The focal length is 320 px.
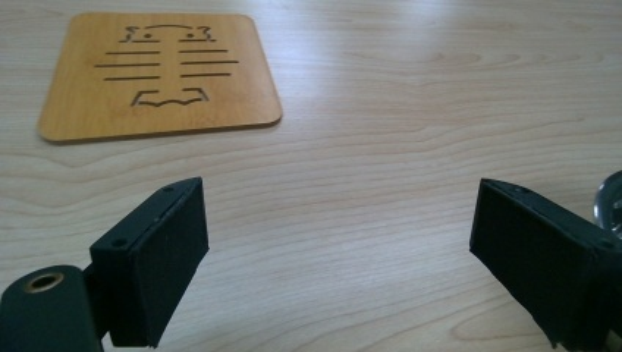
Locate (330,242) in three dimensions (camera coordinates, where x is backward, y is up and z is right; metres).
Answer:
(-0.166, -0.035, 0.010)

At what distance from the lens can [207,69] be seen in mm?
230

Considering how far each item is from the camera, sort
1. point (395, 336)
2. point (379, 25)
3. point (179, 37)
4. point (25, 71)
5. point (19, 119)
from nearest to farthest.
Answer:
point (395, 336) → point (19, 119) → point (25, 71) → point (179, 37) → point (379, 25)

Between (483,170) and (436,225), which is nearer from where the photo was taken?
(436,225)

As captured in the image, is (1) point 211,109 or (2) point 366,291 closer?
(2) point 366,291

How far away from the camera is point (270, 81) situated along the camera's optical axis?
0.234 meters

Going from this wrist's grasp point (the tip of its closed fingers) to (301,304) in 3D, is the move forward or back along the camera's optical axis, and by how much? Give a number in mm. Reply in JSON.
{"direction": "forward", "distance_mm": 31}

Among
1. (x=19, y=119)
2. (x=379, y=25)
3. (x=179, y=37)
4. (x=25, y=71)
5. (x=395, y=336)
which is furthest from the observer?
(x=379, y=25)

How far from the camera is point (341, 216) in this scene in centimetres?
17.7

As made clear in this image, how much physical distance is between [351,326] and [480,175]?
137 mm

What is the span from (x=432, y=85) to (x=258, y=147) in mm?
164

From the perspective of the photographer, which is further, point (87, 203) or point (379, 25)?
point (379, 25)

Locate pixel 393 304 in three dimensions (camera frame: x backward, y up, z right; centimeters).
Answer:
(-15.1, -6.1, 3.9)

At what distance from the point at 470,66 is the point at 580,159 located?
0.121 m

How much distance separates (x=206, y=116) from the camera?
201 millimetres

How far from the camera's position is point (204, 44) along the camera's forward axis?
249 millimetres

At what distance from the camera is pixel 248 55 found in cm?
25.0

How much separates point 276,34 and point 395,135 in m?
0.144

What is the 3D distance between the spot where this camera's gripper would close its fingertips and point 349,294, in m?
0.062

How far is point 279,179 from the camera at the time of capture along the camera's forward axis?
0.606ft

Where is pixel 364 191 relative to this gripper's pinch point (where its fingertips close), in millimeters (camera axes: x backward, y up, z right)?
(-76, -2, 22)

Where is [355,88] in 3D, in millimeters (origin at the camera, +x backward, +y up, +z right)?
(-250, 69, 35)

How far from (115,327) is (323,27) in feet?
0.982

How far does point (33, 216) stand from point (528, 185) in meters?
0.288

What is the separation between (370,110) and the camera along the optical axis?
23.6cm

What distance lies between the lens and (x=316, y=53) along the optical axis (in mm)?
273

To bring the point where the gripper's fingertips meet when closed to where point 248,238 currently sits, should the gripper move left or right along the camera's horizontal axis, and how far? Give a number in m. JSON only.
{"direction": "left", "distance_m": 0.041}
